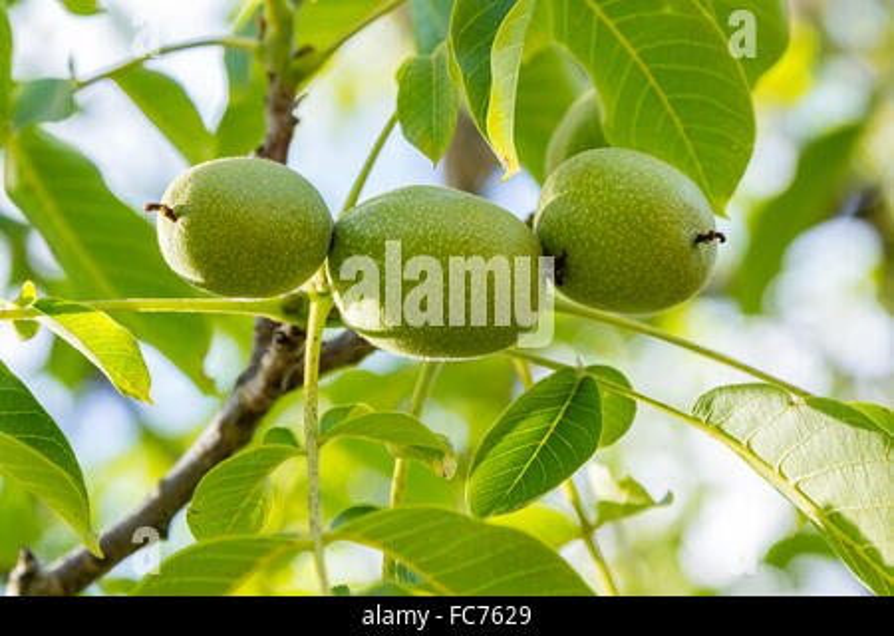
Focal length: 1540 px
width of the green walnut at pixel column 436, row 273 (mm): 40
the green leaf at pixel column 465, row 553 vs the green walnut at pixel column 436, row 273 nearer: green leaf
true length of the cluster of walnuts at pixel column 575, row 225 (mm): 131
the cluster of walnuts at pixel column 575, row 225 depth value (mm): 376
